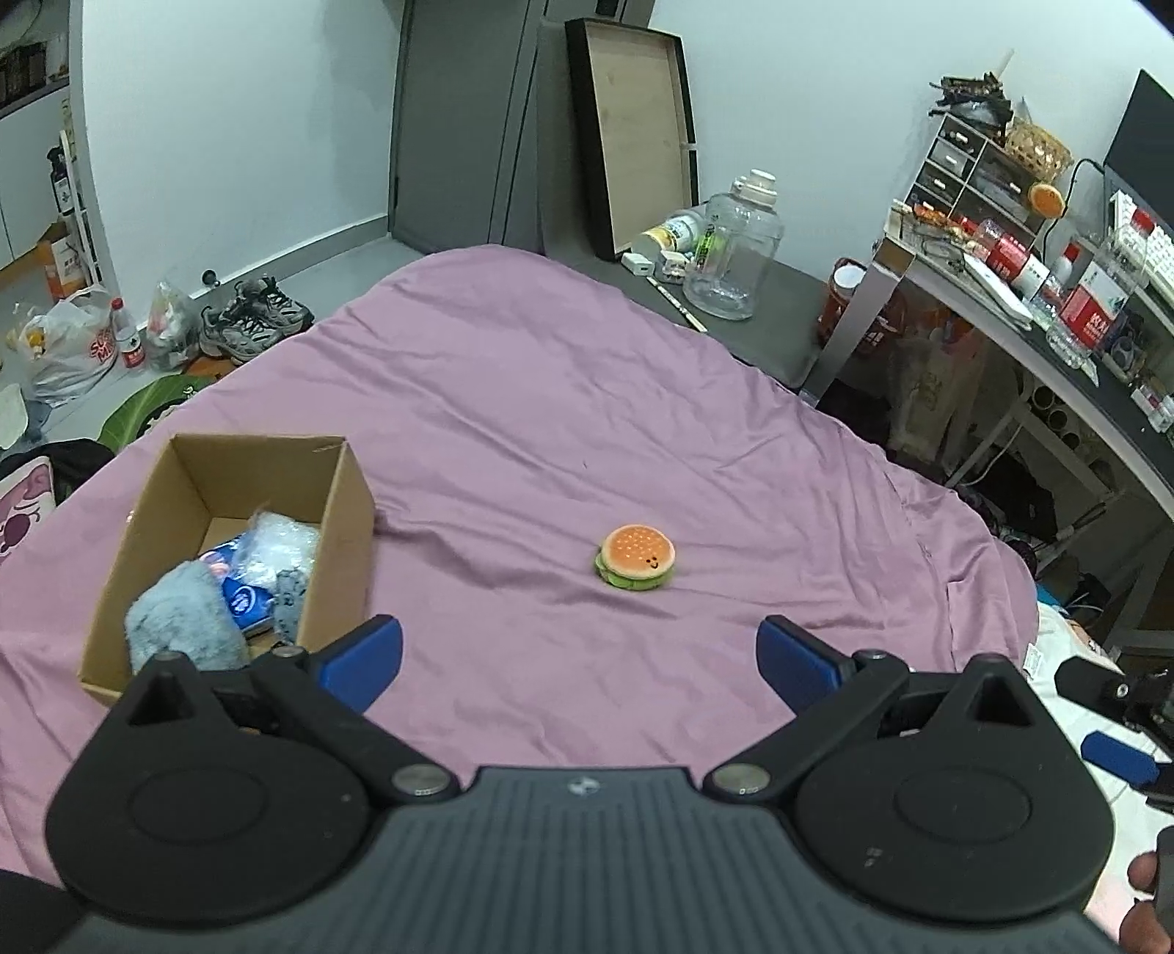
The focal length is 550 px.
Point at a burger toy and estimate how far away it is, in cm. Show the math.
Position in the image: (636, 556)
Opposite edges: (597, 550), (674, 565)
Size in the image = sqrt((674 - 597)**2 + (565 - 550)**2) = 78 px
Physical size ~ 5.7 cm
Depth = focal length * physical size / size in the image = 550 * 5.7 / 78 = 40.2 cm
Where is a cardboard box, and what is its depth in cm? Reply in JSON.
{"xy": [219, 558], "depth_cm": 32.7}
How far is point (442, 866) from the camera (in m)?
0.045
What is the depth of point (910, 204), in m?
0.641
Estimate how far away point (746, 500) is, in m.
0.486
